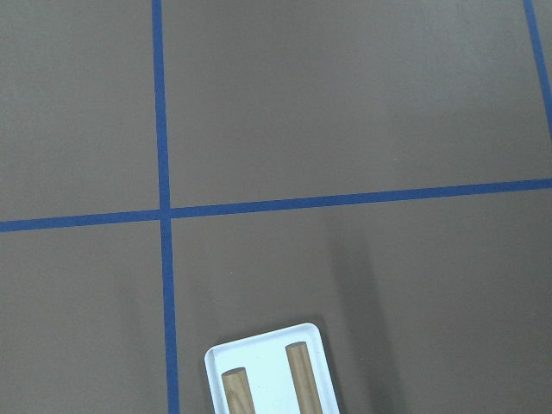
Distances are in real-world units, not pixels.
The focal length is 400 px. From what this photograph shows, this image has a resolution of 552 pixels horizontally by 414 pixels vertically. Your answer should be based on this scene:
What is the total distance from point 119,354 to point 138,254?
91 millimetres

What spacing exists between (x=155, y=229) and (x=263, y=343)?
5.75 inches

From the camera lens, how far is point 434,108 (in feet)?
1.350

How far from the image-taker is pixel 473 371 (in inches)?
14.52

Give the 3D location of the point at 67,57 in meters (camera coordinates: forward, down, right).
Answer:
(0.406, -0.154, -0.212)

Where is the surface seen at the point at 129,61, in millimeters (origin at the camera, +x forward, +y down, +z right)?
(408, -150, -149)

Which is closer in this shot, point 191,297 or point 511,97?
point 191,297

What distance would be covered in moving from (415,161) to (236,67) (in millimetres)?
204

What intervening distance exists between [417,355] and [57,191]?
0.372m

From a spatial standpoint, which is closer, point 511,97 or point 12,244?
point 12,244

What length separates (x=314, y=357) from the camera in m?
0.364

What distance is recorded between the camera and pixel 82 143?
392 millimetres

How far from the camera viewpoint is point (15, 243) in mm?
374

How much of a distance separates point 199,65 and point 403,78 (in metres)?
0.210

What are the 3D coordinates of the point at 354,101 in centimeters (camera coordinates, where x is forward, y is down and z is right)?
(40.9, -11.0, 8.0)

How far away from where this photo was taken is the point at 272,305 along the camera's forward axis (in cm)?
37.3

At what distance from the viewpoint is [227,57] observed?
412mm

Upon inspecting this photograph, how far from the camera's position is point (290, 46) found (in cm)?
41.7

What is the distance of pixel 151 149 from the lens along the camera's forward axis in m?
0.393

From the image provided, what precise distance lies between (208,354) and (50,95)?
0.296 metres
